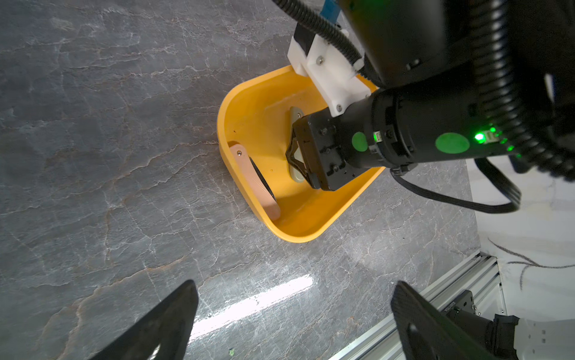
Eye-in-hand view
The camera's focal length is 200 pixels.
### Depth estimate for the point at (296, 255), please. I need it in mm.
about 275mm

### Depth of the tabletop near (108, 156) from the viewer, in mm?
about 188mm

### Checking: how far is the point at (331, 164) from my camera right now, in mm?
about 181mm

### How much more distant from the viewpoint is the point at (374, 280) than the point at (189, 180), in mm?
about 126mm

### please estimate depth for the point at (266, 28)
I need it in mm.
about 289mm

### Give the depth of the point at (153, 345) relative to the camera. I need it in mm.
about 70mm

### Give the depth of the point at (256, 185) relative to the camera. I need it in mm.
about 244mm

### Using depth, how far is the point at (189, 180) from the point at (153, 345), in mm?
about 170mm

